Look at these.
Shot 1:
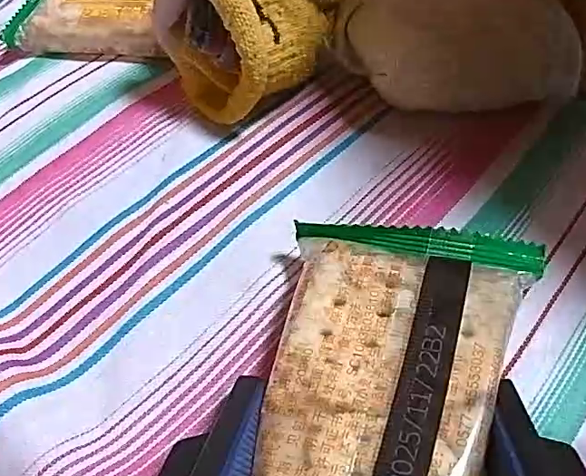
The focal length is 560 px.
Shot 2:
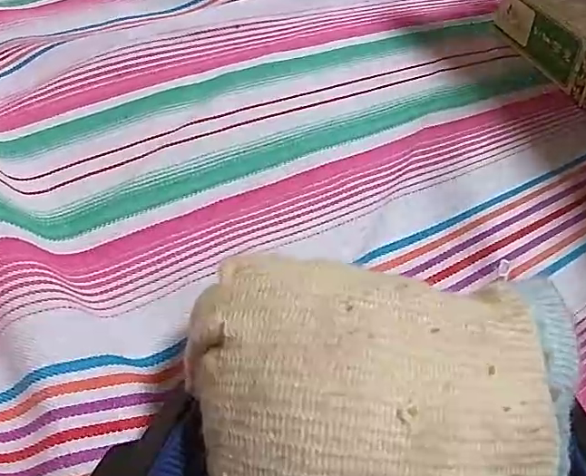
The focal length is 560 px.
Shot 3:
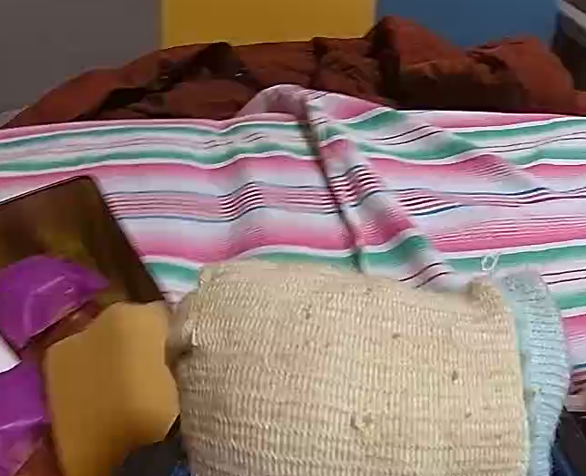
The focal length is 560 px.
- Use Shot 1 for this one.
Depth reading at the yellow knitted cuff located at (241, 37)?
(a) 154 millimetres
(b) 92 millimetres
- a
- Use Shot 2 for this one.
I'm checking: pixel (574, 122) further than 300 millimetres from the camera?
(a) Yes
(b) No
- b
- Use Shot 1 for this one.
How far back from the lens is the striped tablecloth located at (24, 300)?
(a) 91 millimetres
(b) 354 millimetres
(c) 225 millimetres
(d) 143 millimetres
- d
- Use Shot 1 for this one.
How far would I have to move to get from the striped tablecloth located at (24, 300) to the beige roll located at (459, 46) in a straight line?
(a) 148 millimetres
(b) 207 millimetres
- a
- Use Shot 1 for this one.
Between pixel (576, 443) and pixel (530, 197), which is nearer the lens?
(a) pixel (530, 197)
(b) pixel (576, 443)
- b
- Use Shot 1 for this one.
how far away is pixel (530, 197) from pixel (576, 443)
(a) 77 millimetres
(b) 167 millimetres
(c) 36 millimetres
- a
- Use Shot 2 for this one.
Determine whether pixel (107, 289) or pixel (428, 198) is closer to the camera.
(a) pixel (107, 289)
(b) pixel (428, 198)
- a
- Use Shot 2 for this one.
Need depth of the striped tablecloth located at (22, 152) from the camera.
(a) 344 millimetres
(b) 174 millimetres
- b
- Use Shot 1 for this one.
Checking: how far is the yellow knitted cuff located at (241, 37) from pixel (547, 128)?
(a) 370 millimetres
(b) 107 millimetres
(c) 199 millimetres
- b
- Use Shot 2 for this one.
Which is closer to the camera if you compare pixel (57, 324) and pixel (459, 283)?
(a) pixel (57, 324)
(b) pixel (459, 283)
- a
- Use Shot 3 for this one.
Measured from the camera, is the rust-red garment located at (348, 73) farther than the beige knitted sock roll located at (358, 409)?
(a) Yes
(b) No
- a
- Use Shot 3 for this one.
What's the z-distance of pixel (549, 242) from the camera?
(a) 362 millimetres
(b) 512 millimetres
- a
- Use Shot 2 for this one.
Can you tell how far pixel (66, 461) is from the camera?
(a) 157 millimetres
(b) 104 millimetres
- b
